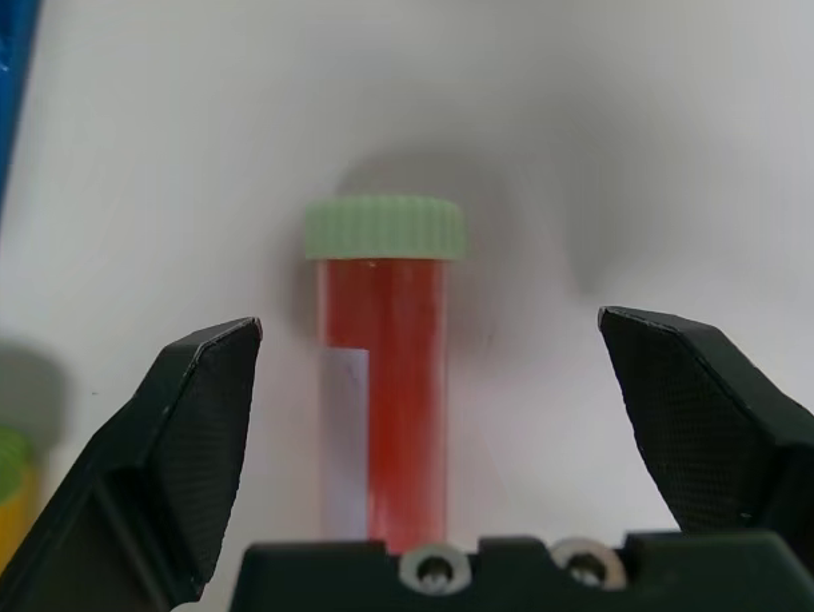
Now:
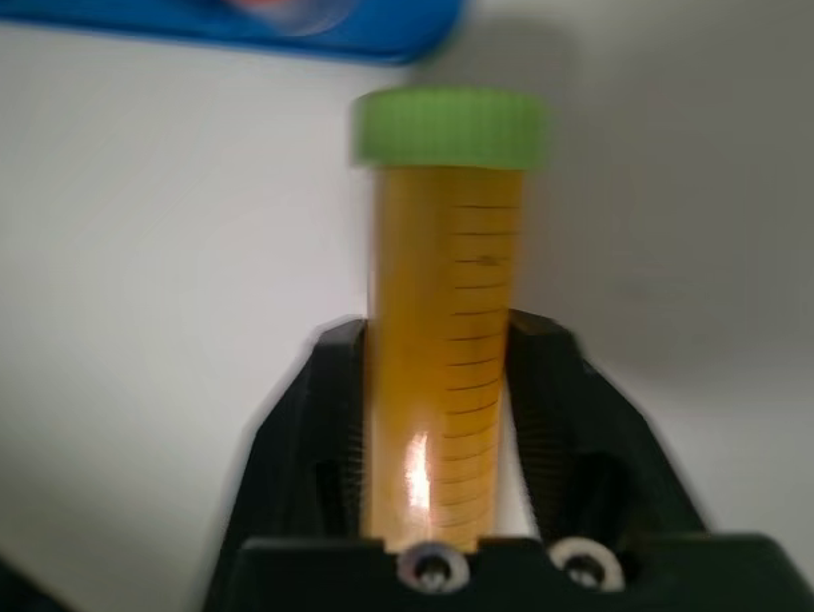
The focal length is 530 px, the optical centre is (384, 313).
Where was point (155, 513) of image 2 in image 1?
out of view
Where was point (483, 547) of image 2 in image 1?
on the gripper
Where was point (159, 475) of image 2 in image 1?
out of view
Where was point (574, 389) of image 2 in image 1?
on the gripper
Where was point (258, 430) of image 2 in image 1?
on the gripper
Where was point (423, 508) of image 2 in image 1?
out of view
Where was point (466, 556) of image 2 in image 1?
on the gripper
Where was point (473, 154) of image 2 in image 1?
moved
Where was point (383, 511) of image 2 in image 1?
out of view
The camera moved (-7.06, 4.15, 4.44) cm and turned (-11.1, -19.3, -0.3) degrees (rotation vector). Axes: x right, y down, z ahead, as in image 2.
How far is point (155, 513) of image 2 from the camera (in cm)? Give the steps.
In image 1: out of view, so can't triangulate
Estimated depth ≈ 16.5 cm
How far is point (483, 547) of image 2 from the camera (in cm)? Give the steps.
In image 1: it moves with the camera, so can't triangulate
Estimated depth ≈ 5.8 cm
